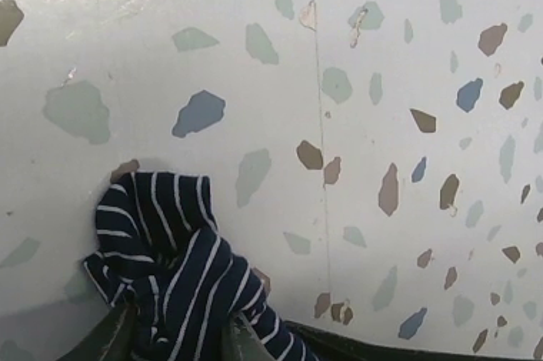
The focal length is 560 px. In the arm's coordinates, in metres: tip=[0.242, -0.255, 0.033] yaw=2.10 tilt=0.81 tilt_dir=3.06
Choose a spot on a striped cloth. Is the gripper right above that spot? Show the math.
Striped cloth: at (163, 260)
Where the gripper would land: (178, 320)
Gap right in the image ≈ 0.002 m
Gap up in the image ≈ 0.013 m
Image right, in the arm's axes = (cos(yaw), sin(yaw)) = (cos(2.10), sin(2.10)) = (-0.505, 0.863)
Image up, in the arm's axes = (-sin(yaw), cos(yaw)) = (-0.863, -0.505)
Move = gap right * image right + gap up * image up = 0.002 * (-0.505, 0.863) + 0.013 * (-0.863, -0.505) = (-0.012, -0.005) m
New position = tip + move = (0.242, -0.255) + (-0.012, -0.005) = (0.230, -0.260) m
Length of the move = sqrt((-0.012)^2 + (-0.005)^2) = 0.013 m
Lined up (within 0.02 m)? 0.013 < 0.02, so yes
